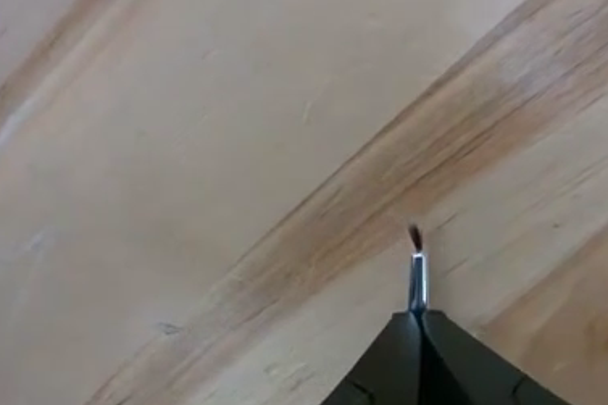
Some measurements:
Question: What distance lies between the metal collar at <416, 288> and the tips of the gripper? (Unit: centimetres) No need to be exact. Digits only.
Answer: 1

